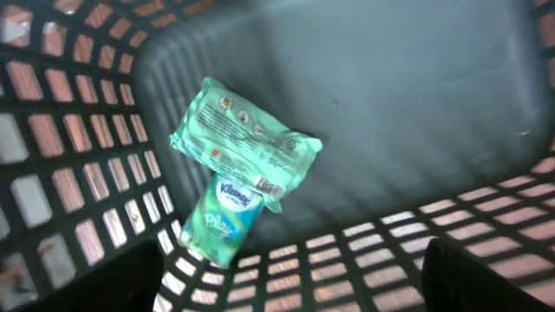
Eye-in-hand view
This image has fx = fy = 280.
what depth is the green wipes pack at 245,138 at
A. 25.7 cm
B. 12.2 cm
A.
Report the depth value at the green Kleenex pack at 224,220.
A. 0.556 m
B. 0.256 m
B.
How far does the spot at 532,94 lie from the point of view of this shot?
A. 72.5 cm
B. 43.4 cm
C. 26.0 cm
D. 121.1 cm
C.
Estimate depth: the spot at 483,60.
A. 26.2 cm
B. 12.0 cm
A.
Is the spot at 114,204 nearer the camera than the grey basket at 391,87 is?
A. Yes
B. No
A.
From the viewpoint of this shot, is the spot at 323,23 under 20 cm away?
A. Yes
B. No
B.
